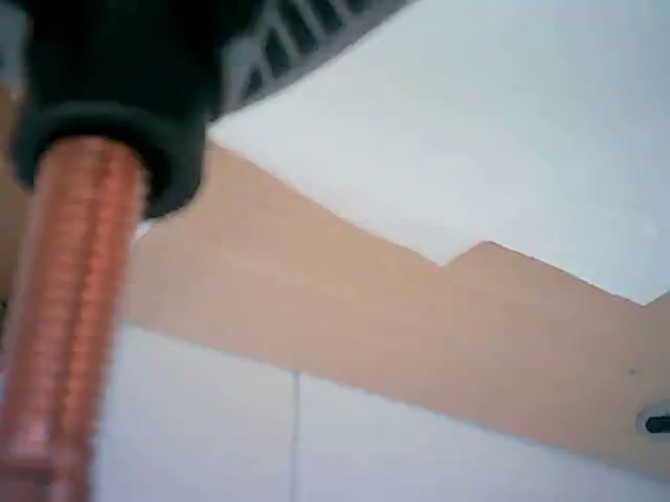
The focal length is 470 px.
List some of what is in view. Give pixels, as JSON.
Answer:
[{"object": "black sleeve", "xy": [105, 94]}]

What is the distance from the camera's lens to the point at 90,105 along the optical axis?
5.3 cm
